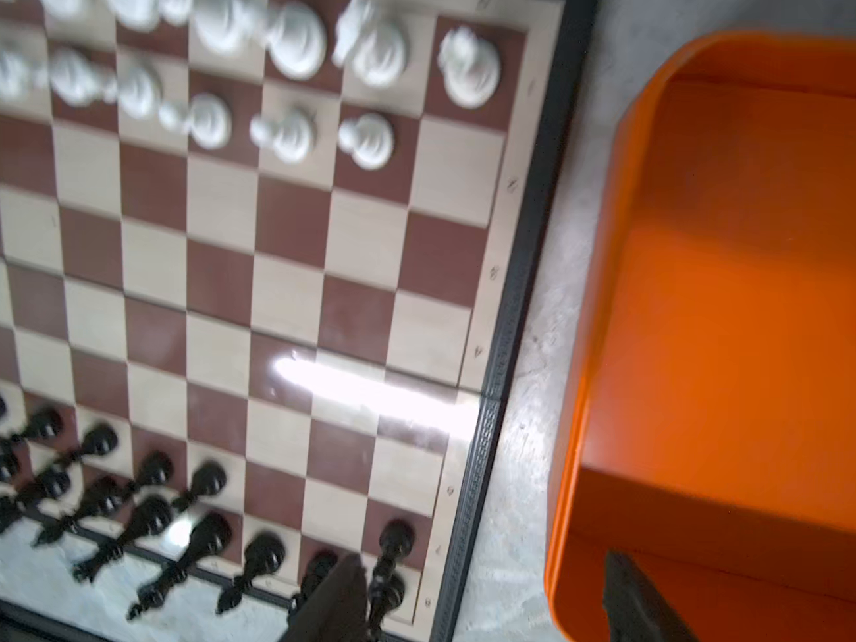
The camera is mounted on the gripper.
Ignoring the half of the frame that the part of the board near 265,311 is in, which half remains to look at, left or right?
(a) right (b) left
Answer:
a
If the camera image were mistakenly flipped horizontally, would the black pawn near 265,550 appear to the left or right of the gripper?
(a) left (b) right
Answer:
b
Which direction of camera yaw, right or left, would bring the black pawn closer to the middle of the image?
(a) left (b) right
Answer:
a
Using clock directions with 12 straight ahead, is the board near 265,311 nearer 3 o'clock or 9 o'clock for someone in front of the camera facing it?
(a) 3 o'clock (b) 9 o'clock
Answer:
a
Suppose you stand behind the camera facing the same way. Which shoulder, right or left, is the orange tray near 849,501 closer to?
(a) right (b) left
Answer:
a
